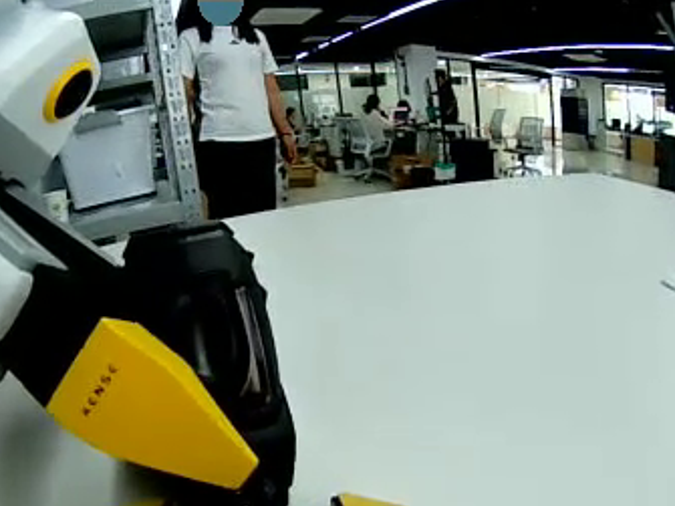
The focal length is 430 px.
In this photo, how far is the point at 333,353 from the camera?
21.6 cm

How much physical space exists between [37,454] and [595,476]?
0.747 ft

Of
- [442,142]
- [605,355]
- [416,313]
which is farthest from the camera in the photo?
[442,142]

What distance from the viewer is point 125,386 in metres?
0.077

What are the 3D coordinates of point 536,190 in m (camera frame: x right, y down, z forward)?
(0.328, -0.106, 0.638)

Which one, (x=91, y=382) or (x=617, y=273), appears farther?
(x=617, y=273)

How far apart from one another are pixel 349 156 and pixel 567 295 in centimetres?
522.2

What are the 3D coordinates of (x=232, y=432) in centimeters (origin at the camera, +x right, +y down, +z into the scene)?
(-2.3, 4.1, 8.9)

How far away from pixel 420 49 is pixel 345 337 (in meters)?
6.131

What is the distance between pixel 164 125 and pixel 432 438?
104.6 centimetres

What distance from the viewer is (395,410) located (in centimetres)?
16.9

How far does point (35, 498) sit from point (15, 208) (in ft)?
0.380

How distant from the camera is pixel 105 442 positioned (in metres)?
0.074

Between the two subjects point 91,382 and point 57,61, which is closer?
point 91,382

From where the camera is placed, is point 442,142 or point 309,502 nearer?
point 309,502

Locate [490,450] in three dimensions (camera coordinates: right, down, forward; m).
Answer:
(0.061, 0.071, 0.141)

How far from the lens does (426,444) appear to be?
148 millimetres

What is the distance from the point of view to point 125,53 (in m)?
1.230

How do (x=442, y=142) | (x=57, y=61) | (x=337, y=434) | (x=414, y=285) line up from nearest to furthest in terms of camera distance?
(x=57, y=61) → (x=337, y=434) → (x=414, y=285) → (x=442, y=142)

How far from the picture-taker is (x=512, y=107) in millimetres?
5593

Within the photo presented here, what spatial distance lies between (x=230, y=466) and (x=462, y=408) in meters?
0.114

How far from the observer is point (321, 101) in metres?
5.679

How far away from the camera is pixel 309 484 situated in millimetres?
131
